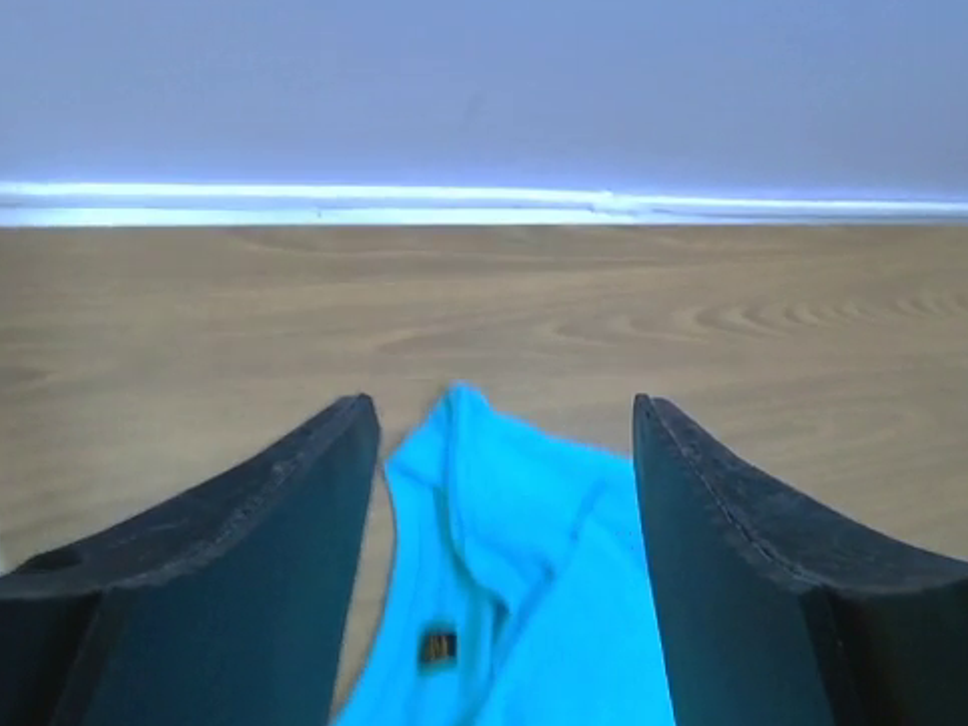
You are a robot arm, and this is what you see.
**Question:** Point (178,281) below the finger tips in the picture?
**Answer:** no

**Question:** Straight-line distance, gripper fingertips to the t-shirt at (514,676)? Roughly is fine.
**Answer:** 24 cm

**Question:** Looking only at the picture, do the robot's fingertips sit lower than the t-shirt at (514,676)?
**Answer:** no

